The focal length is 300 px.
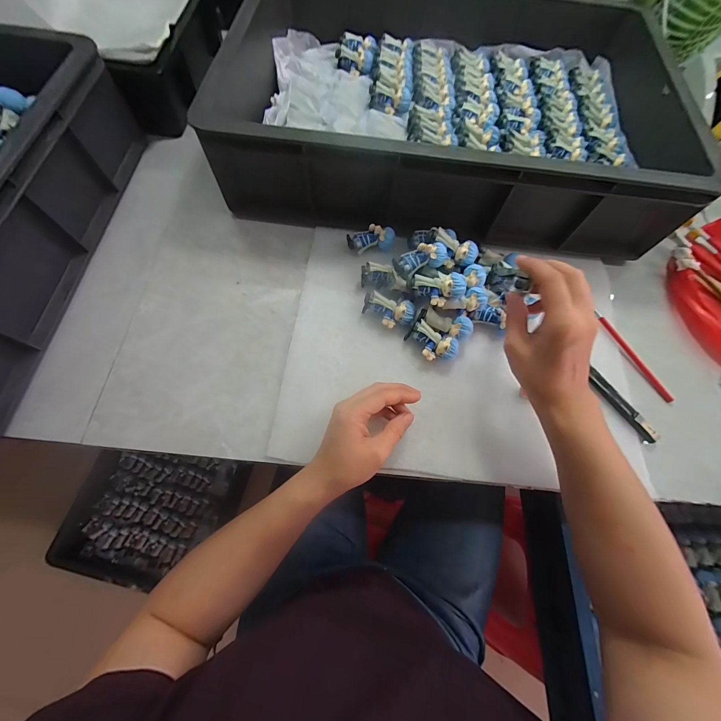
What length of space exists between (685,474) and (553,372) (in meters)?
0.247

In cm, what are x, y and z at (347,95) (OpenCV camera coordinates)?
(-2.0, -42.6, 48.9)

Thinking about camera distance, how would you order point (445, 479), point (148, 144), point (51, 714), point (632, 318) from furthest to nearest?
1. point (148, 144)
2. point (632, 318)
3. point (445, 479)
4. point (51, 714)

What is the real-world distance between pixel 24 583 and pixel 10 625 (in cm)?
23.4

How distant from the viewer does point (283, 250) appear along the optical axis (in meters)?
0.416

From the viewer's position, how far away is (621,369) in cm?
37.6

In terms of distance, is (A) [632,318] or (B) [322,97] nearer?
(A) [632,318]

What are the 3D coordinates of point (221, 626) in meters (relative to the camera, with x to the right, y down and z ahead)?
(-0.125, 0.239, 0.273)

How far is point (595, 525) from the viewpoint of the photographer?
252 mm

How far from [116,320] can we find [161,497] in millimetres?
797

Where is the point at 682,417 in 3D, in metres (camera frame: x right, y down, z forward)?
(0.373, 0.066, 0.353)

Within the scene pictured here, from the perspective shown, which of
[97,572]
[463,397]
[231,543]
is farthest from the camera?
[97,572]

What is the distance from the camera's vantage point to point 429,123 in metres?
0.425

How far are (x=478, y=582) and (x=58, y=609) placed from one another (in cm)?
169.1

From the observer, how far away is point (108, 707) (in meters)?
0.179

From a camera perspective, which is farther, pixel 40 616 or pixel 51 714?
pixel 40 616

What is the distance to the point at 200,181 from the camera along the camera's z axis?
0.447 m

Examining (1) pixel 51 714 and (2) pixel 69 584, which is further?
(2) pixel 69 584

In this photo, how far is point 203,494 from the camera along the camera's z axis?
0.930 metres

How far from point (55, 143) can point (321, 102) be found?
34.8 cm

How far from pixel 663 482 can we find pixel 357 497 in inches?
14.92

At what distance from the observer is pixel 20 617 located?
45.97 inches

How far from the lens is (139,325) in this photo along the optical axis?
1.205ft
